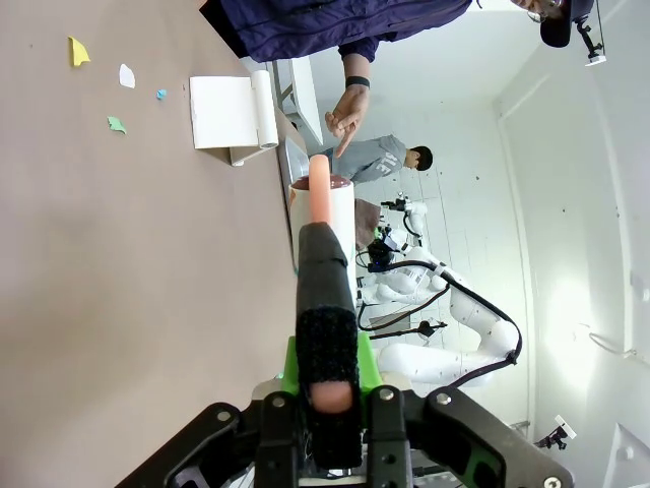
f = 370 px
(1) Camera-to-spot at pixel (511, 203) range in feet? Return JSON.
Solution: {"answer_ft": 13.2}
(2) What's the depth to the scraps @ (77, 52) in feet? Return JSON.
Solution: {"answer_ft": 0.7}
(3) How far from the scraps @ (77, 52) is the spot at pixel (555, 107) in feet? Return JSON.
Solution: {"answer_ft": 11.8}
